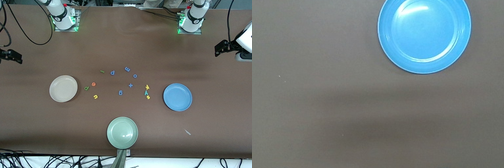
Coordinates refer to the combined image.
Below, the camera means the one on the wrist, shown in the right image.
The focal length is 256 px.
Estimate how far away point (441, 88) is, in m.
0.586
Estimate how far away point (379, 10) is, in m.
0.559
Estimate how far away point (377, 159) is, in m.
0.618
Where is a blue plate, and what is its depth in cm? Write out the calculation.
Position in the image: (425, 25)
Edges: (377, 26), (471, 26)
Size in pixels = 471 - 377 = 94 px
Physical size ≈ 19.9 cm
Depth = focal length * physical size / size in pixels = 256 * 19.9 / 94 = 54.2 cm
